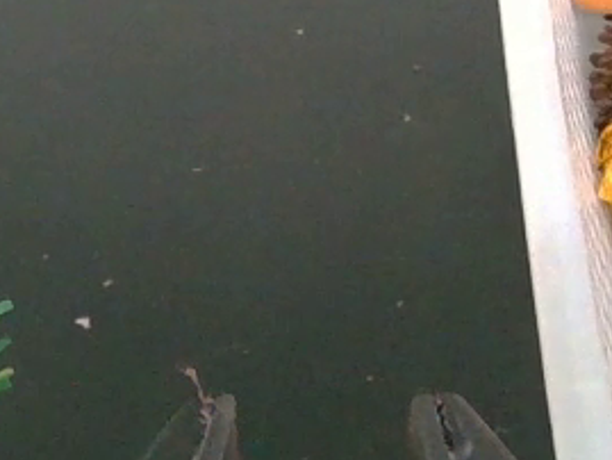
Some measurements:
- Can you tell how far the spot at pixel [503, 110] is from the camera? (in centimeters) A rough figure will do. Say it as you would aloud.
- thirty-six centimetres
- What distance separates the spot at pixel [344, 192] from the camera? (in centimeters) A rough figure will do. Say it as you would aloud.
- thirty-six centimetres
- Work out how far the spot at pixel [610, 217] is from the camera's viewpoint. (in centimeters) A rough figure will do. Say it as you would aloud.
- thirty-one centimetres
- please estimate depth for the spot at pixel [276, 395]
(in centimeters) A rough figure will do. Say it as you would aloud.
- thirty-three centimetres
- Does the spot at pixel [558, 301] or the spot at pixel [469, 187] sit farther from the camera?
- the spot at pixel [469, 187]
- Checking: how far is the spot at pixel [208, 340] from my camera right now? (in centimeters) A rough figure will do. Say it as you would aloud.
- thirty-four centimetres
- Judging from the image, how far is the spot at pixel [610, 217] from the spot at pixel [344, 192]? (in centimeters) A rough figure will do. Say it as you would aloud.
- ten centimetres
